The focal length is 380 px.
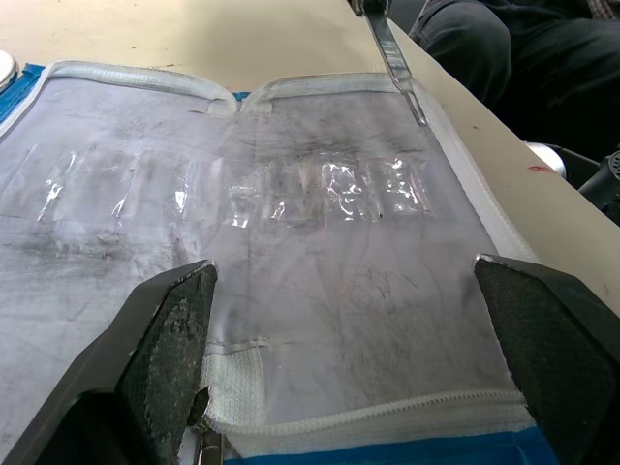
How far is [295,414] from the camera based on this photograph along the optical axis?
0.254 ft

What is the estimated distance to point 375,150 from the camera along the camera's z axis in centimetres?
14.1

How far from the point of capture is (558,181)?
0.141 metres

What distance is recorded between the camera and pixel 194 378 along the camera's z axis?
3.09 inches

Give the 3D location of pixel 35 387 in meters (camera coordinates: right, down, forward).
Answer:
(-0.057, 0.032, 0.077)

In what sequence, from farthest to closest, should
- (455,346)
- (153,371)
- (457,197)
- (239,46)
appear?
(239,46) > (457,197) > (455,346) > (153,371)

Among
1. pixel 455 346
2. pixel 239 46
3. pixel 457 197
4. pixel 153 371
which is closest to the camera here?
pixel 153 371

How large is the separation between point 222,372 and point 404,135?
11.0 centimetres

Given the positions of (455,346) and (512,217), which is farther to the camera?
(512,217)

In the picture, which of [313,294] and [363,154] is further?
[363,154]

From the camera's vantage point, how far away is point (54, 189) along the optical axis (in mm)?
118

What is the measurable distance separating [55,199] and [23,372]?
56mm

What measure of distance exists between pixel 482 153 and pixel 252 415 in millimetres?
129

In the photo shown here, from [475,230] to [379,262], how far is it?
0.032 meters

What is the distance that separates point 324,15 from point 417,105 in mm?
152

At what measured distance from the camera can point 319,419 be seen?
0.250ft

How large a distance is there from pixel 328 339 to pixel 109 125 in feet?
0.382

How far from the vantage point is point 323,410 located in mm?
78

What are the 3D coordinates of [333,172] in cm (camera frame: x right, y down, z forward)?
(0.7, -2.0, 13.1)

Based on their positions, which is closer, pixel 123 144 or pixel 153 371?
pixel 153 371

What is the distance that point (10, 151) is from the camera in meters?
0.129

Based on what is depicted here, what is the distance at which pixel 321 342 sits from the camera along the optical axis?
0.089 m

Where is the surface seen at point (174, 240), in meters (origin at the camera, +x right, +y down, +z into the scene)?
(-0.039, 0.003, 0.108)
